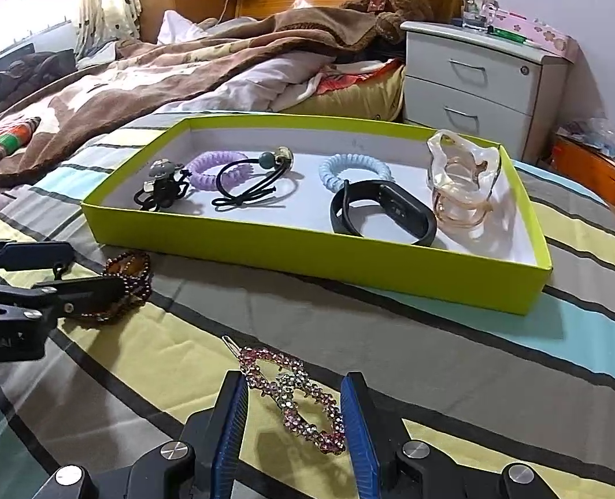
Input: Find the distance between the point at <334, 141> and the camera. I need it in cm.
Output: 28.7 centimetres
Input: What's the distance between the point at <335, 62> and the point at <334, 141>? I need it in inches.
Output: 31.7 inches
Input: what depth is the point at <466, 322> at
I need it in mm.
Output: 160 millimetres
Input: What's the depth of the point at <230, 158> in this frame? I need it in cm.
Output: 28.5 centimetres
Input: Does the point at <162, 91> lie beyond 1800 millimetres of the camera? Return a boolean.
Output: False
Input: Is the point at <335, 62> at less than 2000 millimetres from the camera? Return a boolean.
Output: True
